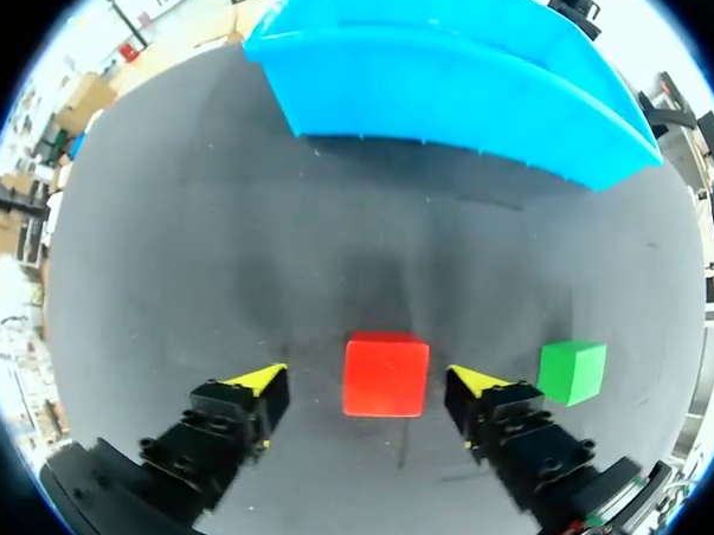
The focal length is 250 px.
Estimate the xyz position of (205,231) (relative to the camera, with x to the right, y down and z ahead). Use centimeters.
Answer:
(-8.5, -2.1, 12.1)

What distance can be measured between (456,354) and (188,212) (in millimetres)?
168

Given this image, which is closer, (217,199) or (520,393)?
(520,393)

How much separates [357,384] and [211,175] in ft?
0.455

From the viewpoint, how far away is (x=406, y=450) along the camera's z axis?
0.338 ft

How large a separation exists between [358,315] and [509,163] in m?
0.125

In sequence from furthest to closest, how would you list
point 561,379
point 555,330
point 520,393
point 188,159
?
1. point 188,159
2. point 555,330
3. point 561,379
4. point 520,393

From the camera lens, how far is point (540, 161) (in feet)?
0.367

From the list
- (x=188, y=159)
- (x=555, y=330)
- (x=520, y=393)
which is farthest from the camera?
(x=188, y=159)

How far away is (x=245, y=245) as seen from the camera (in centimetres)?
11.9

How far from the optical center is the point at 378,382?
0.082m

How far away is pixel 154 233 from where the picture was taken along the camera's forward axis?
0.401 ft

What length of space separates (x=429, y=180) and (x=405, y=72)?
0.059 m

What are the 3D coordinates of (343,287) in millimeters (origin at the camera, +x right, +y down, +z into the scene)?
(-6, 9, 115)

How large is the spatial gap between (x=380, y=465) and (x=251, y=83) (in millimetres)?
264

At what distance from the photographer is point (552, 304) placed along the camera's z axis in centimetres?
11.0

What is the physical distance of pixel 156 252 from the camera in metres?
0.121

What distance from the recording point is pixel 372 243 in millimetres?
117

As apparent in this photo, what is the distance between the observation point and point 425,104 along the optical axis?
3.67 inches

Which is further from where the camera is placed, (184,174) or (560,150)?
(184,174)

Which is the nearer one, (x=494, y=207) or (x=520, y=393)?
(x=520, y=393)

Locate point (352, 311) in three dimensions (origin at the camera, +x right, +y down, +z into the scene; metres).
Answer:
(-0.002, 0.020, 0.114)

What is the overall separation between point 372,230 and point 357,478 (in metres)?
0.136
